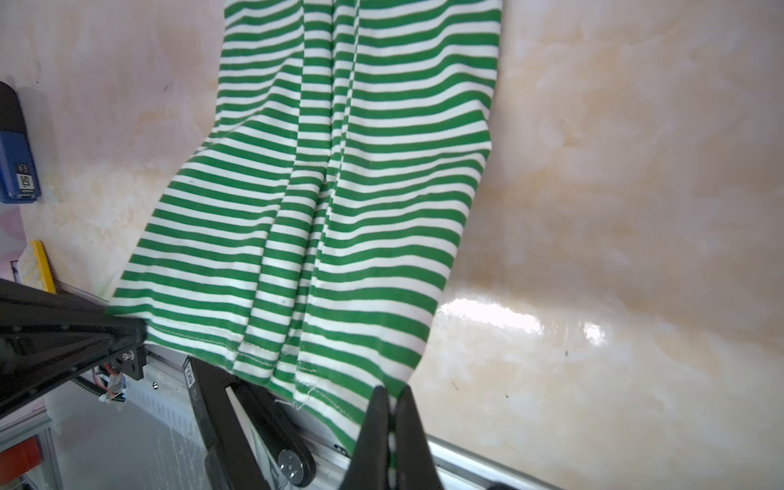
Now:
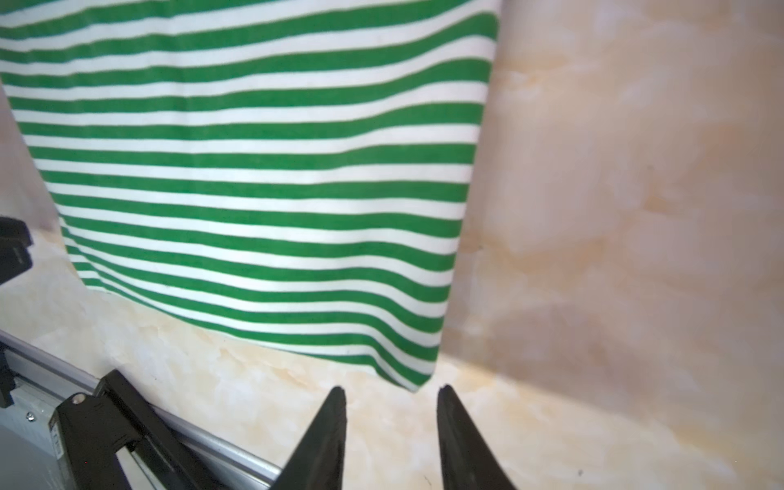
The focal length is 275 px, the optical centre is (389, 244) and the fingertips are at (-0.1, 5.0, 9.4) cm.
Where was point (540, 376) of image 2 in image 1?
[523, 277]
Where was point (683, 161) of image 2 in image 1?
[579, 114]
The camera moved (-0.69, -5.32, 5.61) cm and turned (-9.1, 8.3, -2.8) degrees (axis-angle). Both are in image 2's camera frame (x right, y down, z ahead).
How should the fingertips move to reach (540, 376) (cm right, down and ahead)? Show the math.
Same point in image 1: (523, 277)
Lens distortion: small
With the camera's turn undone = (523, 277) rotated by (9.1, -8.3, 2.8) degrees = (475, 238)
Parallax in y = 238 - 376 = -138 px
Pixels from centre = 238 - 244 = -6 px
Depth = (focal length · move down - pixels from centre · move ahead) / parallax = (275 · (-5.32) - (-6) · 5.61) / (-138) = (-1463 - (-33.66)) / (-138) = -1429.34 / (-138) = 10.4 cm
Right of the camera ≈ 5.7 cm
Down from the camera ≈ 4.7 cm
Offset = (right, down, depth) - fingertips = (5.7, 4.7, 10.4) - (-0.1, 5.0, 9.4) = (5.8, -0.3, 1.0) cm
Between the fingers? no
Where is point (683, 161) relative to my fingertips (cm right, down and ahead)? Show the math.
Same point in image 1: (579, 114)
Lens distortion: small
With the camera's turn undone = (579, 114) rotated by (9.1, -8.3, 2.8) degrees = (545, 80)
Parallax in x = 545 - 683 = -138 px
Pixels from centre = 545 - 389 = 156 px
Depth = (focal length · move right - pixels from centre · move ahead) / parallax = (275 · (-0.69) - 156 · 5.61) / (-138) = (-189.75 - 875.16) / (-138) = -1064.91 / (-138) = 7.7 cm
Right of the camera = (x - centre x) · depth / focal length = (683 - 389) · 7.7 / 275 = 8.2 cm
Down from the camera = (y - centre y) · depth / focal length = (161 - 244) · 7.7 / 275 = -2.3 cm
Offset = (right, down, depth) - fingertips = (8.2, -2.3, 7.7) - (-0.1, 5.0, 9.4) = (8.3, -7.3, -1.7) cm
Between the fingers? no
